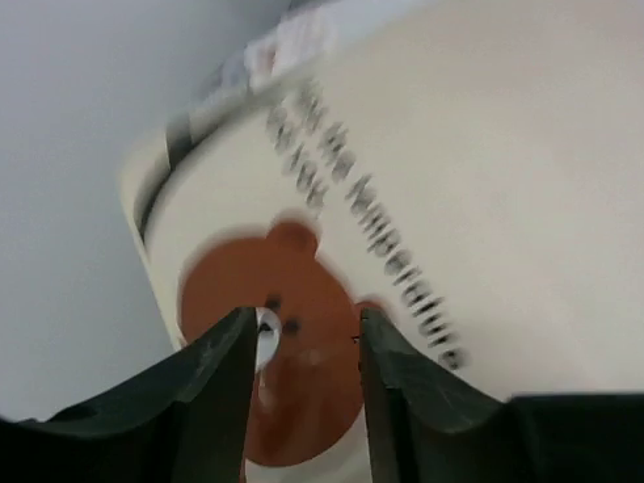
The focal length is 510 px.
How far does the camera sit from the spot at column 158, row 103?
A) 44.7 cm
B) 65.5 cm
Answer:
A
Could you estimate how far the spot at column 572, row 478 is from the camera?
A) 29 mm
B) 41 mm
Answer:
A
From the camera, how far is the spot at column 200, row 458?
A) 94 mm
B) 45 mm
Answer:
A
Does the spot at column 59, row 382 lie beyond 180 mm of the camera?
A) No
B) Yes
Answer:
B
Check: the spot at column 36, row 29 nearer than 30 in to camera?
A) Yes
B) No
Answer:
A
